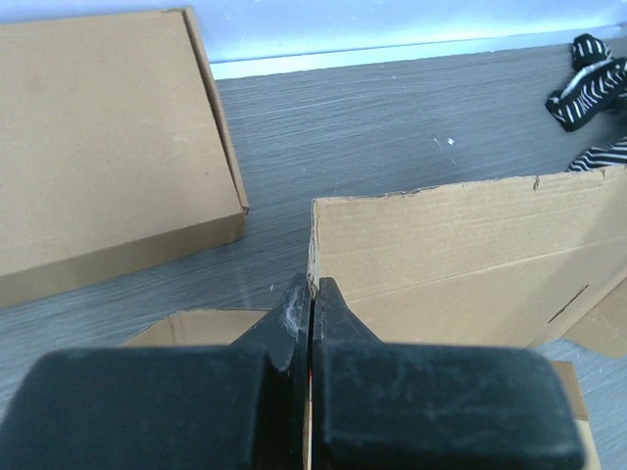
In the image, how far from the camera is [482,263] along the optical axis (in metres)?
0.22

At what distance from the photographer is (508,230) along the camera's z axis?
20.6cm

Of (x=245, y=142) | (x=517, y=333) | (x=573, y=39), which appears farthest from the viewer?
(x=573, y=39)

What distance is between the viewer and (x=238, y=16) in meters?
0.34

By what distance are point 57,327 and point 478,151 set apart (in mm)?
452

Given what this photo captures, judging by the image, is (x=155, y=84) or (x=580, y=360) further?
(x=580, y=360)

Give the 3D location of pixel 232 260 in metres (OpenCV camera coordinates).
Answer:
(-0.074, 0.022, 0.346)

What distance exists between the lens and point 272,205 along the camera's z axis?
0.37m

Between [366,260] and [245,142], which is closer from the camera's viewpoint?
[366,260]

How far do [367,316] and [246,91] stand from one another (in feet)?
0.89

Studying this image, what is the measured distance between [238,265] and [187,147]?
113 millimetres

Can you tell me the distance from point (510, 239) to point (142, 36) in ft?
1.00

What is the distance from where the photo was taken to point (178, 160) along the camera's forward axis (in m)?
0.29

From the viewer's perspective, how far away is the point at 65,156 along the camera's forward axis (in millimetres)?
269

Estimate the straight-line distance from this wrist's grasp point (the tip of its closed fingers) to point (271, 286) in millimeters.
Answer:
207

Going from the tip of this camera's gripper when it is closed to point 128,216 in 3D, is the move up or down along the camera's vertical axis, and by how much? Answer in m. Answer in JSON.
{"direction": "up", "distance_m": 0.031}

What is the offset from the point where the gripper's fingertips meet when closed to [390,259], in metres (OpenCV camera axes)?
(0.040, -0.006, 0.039)

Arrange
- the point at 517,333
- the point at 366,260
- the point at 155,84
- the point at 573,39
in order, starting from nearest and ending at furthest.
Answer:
the point at 366,260 → the point at 155,84 → the point at 517,333 → the point at 573,39

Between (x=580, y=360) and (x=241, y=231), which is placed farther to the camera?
(x=580, y=360)

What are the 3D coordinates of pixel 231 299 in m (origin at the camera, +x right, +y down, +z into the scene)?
(-0.073, 0.055, 0.340)

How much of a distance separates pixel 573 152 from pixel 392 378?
56.4 centimetres

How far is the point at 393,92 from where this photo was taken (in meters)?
0.43

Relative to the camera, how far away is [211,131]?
0.30 metres

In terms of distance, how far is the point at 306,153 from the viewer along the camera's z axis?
38.5 centimetres

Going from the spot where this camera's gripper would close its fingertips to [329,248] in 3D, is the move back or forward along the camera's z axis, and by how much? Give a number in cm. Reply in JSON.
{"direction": "forward", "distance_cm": 2.0}

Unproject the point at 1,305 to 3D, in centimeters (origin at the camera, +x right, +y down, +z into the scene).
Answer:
(-23.6, 5.2, 28.6)

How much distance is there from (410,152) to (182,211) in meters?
0.25
